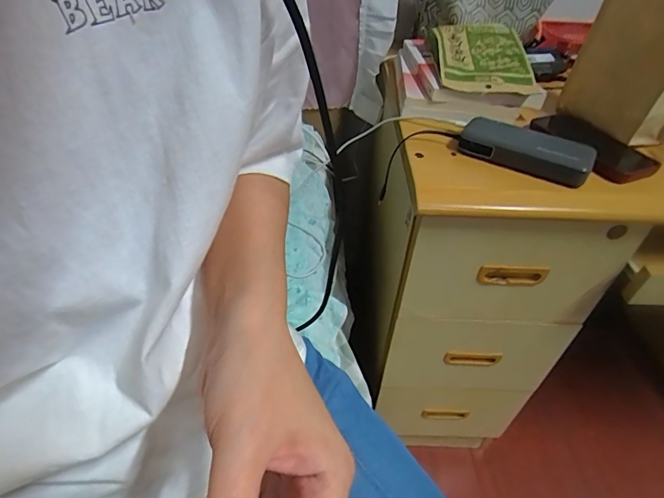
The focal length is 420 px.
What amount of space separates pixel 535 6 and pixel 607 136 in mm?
381

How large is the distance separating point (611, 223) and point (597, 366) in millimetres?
876

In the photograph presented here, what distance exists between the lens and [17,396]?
239mm

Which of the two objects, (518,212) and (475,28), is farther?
(475,28)

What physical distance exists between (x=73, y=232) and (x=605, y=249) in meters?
0.619

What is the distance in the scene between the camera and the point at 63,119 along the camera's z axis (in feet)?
0.567

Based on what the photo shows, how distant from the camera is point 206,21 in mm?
199

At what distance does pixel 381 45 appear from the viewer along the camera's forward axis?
2.793 ft

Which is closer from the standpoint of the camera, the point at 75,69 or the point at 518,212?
the point at 75,69

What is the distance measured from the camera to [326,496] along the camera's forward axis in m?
0.174

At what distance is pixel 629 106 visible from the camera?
62.8cm

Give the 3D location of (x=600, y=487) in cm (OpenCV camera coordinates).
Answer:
(63.2, 56.2, 99.2)

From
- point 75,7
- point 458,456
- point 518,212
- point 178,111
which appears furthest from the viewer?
point 458,456

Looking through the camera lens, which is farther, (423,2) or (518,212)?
(423,2)

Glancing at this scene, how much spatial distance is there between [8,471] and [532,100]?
0.743m

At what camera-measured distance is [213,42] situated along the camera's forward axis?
0.203 meters

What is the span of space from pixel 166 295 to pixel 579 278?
590 mm

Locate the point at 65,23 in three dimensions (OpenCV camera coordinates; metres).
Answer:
(-0.104, -0.088, 0.163)

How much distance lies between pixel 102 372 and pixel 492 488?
100.8cm

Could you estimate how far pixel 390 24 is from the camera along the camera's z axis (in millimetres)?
831

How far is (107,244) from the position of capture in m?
0.210

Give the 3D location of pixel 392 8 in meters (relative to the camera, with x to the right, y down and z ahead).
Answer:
(0.119, -0.471, 0.822)

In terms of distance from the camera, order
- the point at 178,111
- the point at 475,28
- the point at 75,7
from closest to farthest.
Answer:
the point at 75,7, the point at 178,111, the point at 475,28
